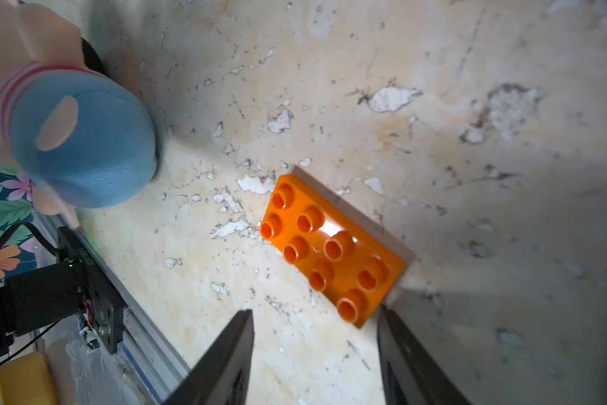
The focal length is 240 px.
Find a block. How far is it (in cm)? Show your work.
Pixel: (351, 268)
Opposite edges: (268, 206), (383, 298)
Span in pixels = √((383 - 268)² + (298 - 206)²) = 147 px
Real span ≈ 6.1 cm
Distance = focal length × real span / span in pixels = 240 × 6.1 / 147 = 10.0 cm
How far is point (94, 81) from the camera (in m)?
0.148
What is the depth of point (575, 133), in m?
0.065
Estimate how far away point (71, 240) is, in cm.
32.8
